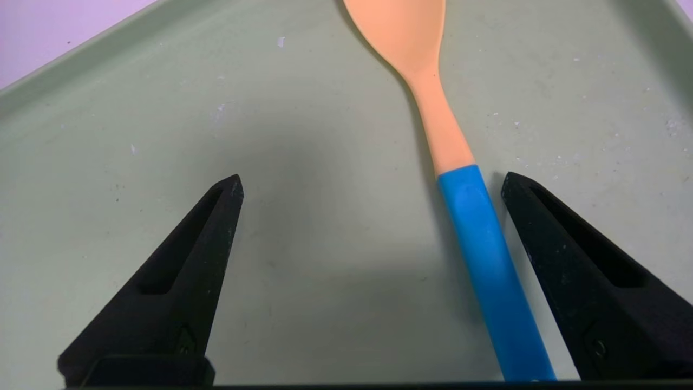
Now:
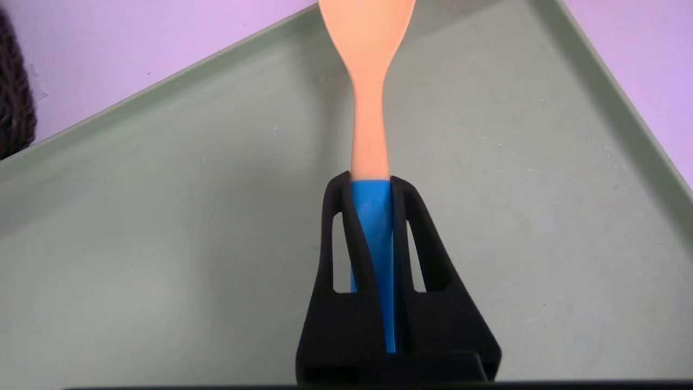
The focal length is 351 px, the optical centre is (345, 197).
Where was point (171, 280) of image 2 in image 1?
[93, 308]
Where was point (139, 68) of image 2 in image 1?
[56, 37]
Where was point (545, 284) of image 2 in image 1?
hidden
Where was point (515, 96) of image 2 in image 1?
[539, 55]
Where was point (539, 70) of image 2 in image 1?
[573, 17]
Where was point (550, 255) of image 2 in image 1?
hidden
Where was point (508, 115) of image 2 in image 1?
[528, 81]
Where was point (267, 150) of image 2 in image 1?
[210, 138]
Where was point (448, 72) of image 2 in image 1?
[446, 26]
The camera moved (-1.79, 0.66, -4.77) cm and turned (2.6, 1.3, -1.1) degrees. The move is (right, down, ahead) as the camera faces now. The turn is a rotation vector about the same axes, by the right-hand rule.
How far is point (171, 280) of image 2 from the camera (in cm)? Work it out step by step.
Match in image 1: (93, 308)
Lens distortion: small
Corrected for the turn = (93, 308) rotated by (-2.6, -1.3, 1.1) degrees = (74, 323)
Parallax in x = 74 - 171 = -97 px
Pixels from centre = 74 - 345 = -271 px
Depth = (focal length × move right - pixels from centre × move ahead) / parallax = (351 × (-1.79) - (-271) × (-4.77)) / (-97) = (-628.29 - 1292.67) / (-97) = -1920.96 / (-97) = 19.8 cm
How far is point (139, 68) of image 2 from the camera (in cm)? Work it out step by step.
Match in image 1: (56, 37)
Lens distortion: small
Corrected for the turn = (56, 37) rotated by (-2.6, -1.3, 1.1) degrees = (51, 48)
Parallax in x = 51 - 139 = -88 px
Pixels from centre = 51 - 345 = -294 px
Depth = (focal length × move right - pixels from centre × move ahead) / parallax = (351 × (-1.79) - (-294) × (-4.77)) / (-88) = (-628.29 - 1402.38) / (-88) = -2030.67 / (-88) = 23.1 cm
